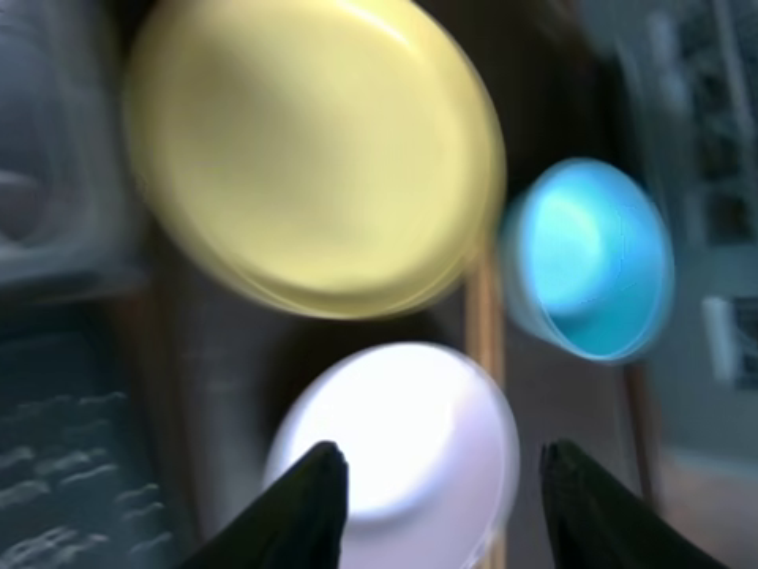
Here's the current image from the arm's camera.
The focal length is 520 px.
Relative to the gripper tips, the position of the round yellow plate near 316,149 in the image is higher.
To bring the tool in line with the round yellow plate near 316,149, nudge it left.
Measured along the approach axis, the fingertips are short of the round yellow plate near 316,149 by 8 inches.
